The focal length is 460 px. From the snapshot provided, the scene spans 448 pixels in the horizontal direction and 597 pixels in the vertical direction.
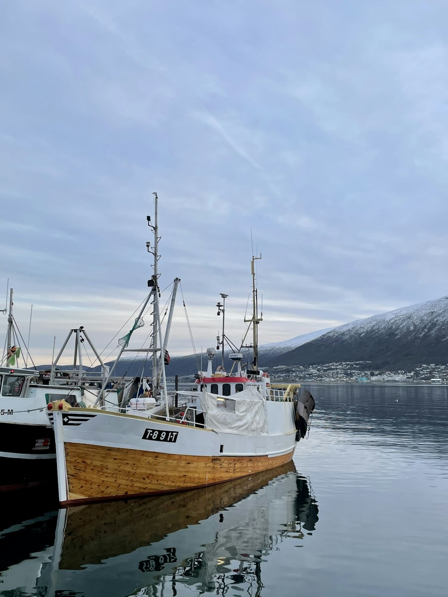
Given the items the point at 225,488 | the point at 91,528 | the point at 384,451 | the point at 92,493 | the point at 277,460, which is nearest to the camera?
the point at 91,528

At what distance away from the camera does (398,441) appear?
4384 cm

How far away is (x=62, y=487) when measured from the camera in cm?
2036

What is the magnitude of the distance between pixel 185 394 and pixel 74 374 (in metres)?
15.0

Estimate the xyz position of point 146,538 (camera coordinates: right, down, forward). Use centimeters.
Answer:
(-281, 867, 1666)

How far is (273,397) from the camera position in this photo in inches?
1254

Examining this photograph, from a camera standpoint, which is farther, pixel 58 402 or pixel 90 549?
pixel 58 402

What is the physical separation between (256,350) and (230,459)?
14.8 meters

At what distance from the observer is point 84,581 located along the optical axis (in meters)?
13.1

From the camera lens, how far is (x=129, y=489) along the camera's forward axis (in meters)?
21.8

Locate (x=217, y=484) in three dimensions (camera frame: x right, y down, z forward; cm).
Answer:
(-39, 1039, 2578)

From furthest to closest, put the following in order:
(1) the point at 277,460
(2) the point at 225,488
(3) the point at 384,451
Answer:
(3) the point at 384,451
(1) the point at 277,460
(2) the point at 225,488

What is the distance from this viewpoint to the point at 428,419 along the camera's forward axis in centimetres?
6500

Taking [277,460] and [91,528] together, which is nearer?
[91,528]

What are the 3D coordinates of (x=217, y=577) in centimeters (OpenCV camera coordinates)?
(-18, 830, 1370)

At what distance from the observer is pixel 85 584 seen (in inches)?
509

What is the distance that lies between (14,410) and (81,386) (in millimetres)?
5012

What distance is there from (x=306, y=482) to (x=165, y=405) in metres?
10.9

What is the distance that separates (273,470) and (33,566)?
64.4 feet

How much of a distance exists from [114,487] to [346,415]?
58956 mm

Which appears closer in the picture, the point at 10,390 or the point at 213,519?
the point at 213,519

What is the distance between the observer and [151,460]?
21.9 m

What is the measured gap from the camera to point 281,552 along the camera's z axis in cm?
1572
